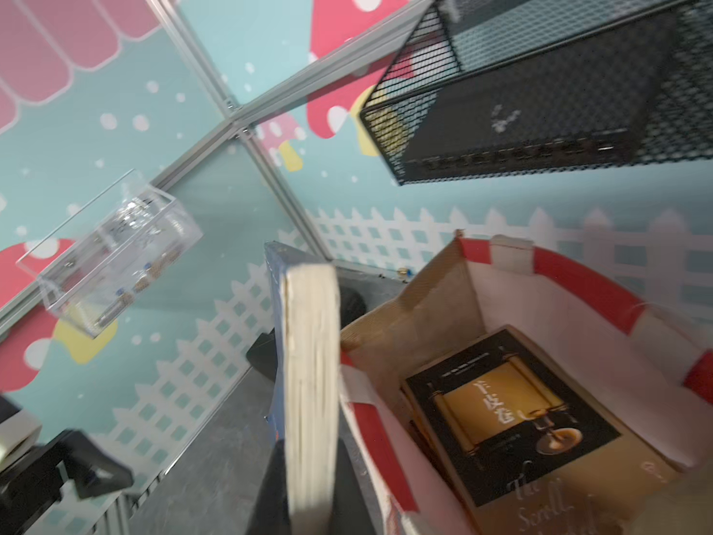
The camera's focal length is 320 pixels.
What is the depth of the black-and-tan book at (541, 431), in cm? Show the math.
Physical size ≈ 15.3 cm
Edges: (470, 512), (581, 387)
Size in the image = √((581 − 470)² + (512 − 387)²) = 167 px
Depth = focal length × physical size / size in the image = 320 × 15.3 / 167 = 29.3 cm
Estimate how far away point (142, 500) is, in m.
0.694
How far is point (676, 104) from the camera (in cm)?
16.6
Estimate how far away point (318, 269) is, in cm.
6.1
